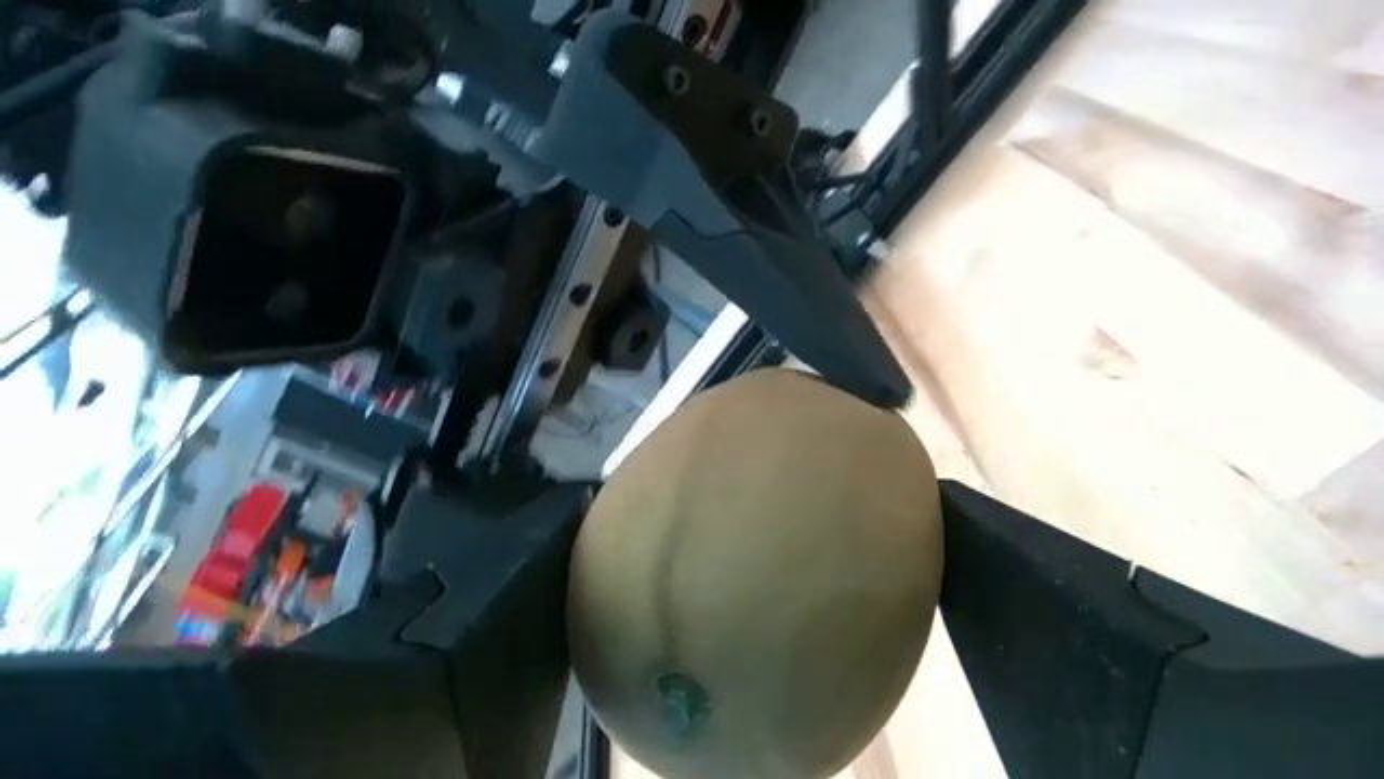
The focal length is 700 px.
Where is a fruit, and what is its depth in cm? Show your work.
Location: (757, 555)
Opposite edges: (571, 574), (939, 574)
Span in pixels = 939 - 571 = 368 px
Real span ≈ 4.8 cm
Depth = focal length · real span / span in pixels = 700 · 4.8 / 368 = 9.1 cm
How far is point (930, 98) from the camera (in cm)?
50.9
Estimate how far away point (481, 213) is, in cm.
15.5
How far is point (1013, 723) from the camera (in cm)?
8.2
